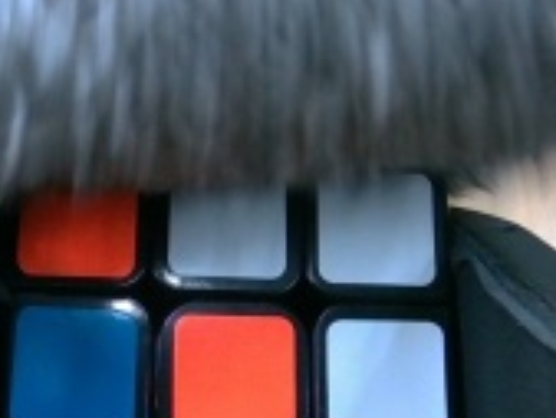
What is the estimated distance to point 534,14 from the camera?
9.2 cm

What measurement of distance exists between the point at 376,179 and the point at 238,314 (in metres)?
0.02

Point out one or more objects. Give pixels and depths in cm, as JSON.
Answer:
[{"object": "fuzzy grey cloth", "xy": [199, 51], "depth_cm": 8.7}, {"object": "colour puzzle cube", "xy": [225, 396], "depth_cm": 8.7}]

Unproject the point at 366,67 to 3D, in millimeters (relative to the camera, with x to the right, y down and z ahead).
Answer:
(10, -17, 93)

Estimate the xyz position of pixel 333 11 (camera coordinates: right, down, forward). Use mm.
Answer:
(6, -24, 92)

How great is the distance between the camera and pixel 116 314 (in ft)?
0.29

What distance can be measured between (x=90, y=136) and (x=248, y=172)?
2.0 centimetres

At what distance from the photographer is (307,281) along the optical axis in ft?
0.30

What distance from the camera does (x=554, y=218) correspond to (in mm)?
218

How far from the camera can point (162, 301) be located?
9.0cm

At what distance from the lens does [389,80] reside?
0.308ft

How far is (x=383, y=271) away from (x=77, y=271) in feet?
0.13

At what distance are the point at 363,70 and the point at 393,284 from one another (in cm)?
2.7

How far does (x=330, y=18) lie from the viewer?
0.09 metres

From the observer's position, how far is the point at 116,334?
0.286 ft
